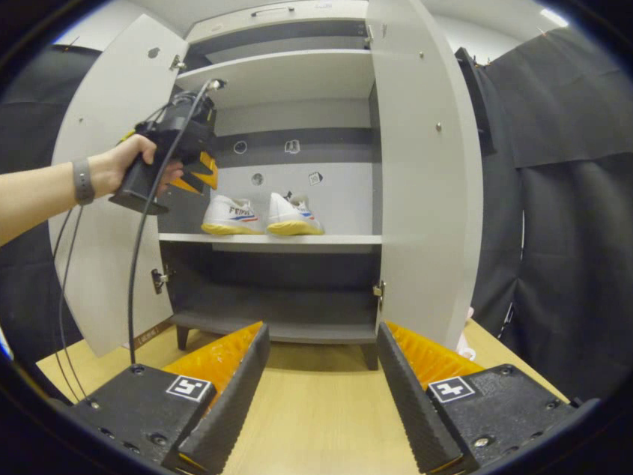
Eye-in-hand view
Question: How much depth separates the spot at (x=438, y=267) from the spot at (x=204, y=315) in cm? No need to be exact. Leave out the unit.
Answer: 28

Question: Distance of the spot at (x=335, y=196) from the lens in cm? No need to be exact. Leave out the unit.
Answer: 66

Question: Could you estimate how far the spot at (x=497, y=113) is from the camera in cm? No need to be exact. Leave out the unit.
Answer: 73

